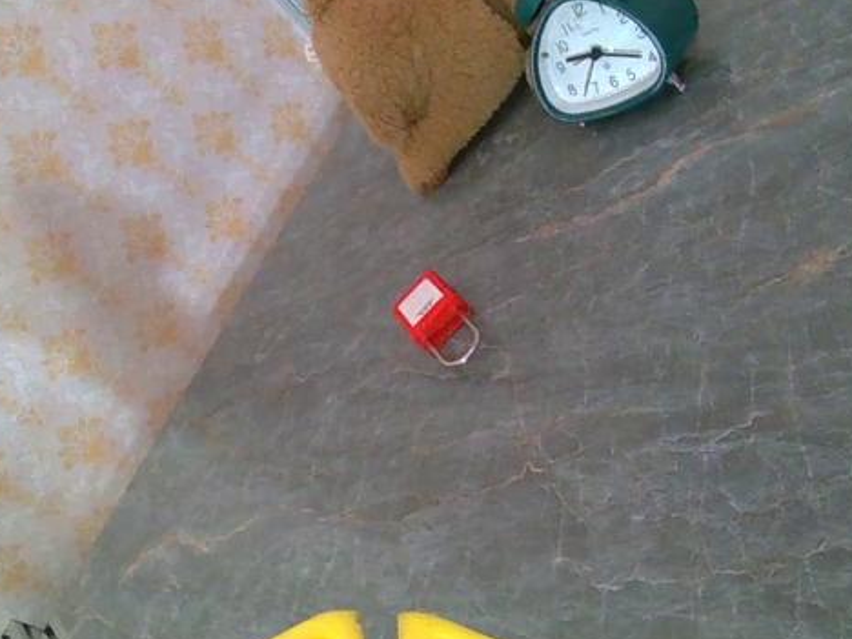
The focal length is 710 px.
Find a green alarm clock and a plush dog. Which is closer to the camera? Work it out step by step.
Green alarm clock: pixel (618, 28), depth ≈ 39.8 cm
Plush dog: pixel (419, 40), depth ≈ 48.8 cm
Comparison: 39.8 < 48.8
Closer to the camera: green alarm clock
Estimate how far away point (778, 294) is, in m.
0.302
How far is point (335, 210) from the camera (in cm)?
67.3
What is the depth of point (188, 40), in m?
0.744
